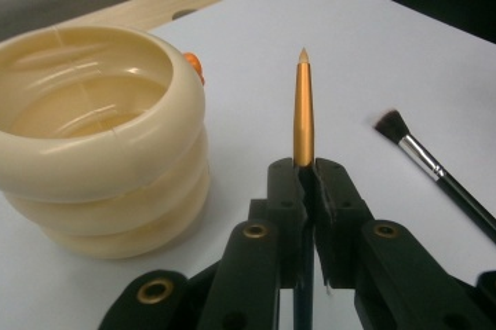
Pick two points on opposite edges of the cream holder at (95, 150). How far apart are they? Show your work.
Real size: about 12.2 cm
Opposite edges: (96, 26), (96, 256)
Size in pixels = 256 - 26 = 230 px
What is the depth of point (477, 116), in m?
0.313
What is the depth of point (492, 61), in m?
0.385
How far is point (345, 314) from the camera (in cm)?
17.8
